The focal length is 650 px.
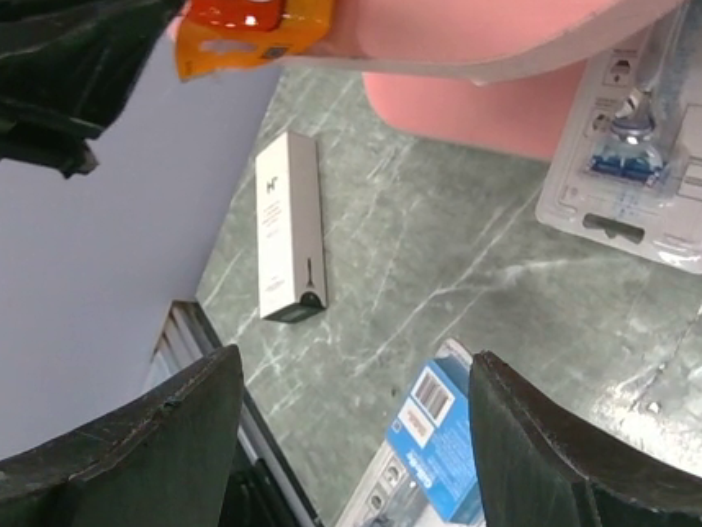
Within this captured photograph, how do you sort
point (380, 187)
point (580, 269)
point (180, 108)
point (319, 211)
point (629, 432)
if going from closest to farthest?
point (629, 432) → point (580, 269) → point (380, 187) → point (319, 211) → point (180, 108)

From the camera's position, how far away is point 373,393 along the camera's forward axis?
493mm

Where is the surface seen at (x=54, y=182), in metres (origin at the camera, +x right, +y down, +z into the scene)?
(-0.302, -0.082, 0.668)

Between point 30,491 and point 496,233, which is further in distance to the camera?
point 496,233

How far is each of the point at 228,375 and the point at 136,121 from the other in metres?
0.60

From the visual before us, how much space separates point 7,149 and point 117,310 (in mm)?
511

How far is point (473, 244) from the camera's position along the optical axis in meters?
0.44

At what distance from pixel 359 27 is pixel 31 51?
140 millimetres

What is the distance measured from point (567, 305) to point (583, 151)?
0.09 meters

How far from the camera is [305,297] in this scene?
1.796 feet

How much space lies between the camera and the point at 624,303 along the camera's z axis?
1.125 ft

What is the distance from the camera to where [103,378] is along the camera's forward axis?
2.654ft

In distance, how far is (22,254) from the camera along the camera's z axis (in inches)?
27.05

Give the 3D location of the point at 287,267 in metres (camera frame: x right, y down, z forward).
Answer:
(-0.055, 0.004, 0.557)

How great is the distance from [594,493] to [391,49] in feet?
0.59

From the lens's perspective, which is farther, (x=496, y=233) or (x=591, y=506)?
(x=496, y=233)

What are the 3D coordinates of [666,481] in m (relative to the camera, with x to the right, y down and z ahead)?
(0.036, 0.025, 0.072)

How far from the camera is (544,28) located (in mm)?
168

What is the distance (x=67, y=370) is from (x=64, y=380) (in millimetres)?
14

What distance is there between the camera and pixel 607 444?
8.8 centimetres

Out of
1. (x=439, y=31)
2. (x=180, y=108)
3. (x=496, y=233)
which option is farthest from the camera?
(x=180, y=108)

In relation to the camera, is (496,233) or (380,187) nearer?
(496,233)

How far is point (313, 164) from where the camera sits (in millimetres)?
603
